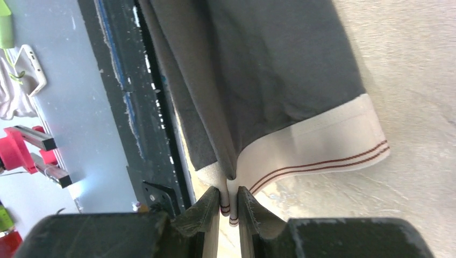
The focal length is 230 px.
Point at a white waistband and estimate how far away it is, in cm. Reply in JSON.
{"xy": [322, 142], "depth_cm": 14.7}
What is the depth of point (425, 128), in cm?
11.9
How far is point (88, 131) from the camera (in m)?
0.420
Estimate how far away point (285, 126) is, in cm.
16.0
